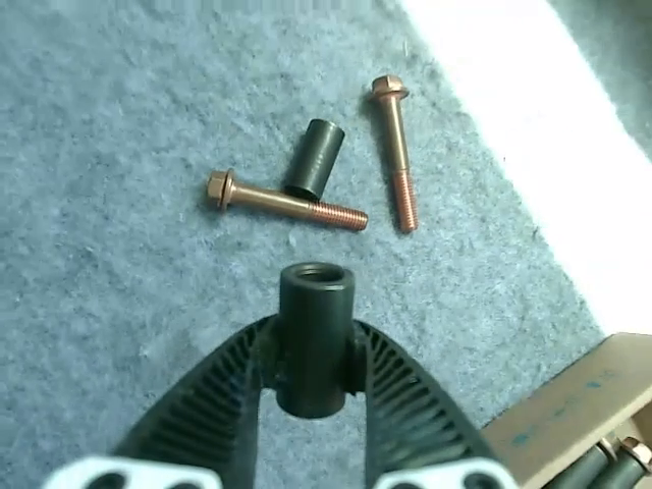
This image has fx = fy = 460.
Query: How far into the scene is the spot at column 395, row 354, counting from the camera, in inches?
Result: 4.4 in
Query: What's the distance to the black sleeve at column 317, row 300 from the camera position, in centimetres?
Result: 11.4 cm
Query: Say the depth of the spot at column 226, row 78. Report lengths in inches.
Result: 8.6 in
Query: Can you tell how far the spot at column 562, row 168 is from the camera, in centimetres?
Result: 25.8 cm
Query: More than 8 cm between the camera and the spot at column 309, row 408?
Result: Yes
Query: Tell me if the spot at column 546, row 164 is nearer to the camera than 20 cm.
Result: No
